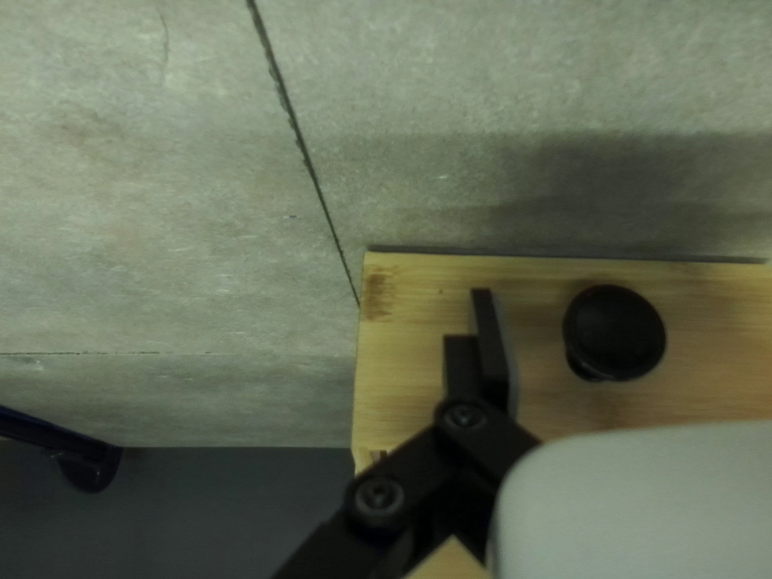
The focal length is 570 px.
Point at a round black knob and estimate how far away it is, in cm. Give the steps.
Pixel: (614, 332)
Edges: (563, 334), (664, 331)
Apparent span = √((664 - 563)² + (334 - 331)²) = 101 px
Physical span ≈ 3.3 cm
Distance from the camera = focal length × physical span / apparent span = 570 × 3.3 / 101 = 18.6 cm
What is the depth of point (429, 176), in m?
0.172
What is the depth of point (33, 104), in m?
0.146
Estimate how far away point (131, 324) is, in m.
0.286
